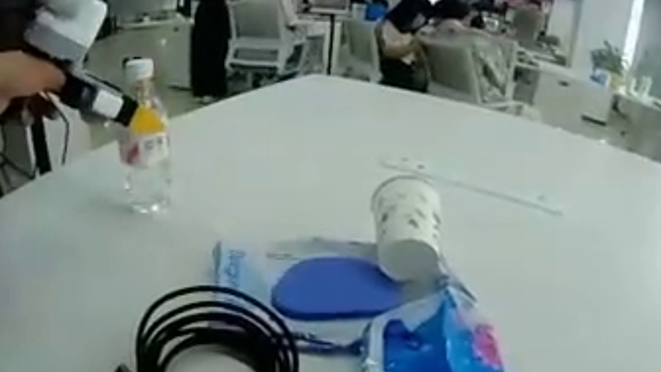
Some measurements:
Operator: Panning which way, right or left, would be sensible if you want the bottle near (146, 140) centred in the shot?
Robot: left
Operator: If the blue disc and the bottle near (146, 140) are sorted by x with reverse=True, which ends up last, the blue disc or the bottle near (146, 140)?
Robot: the bottle
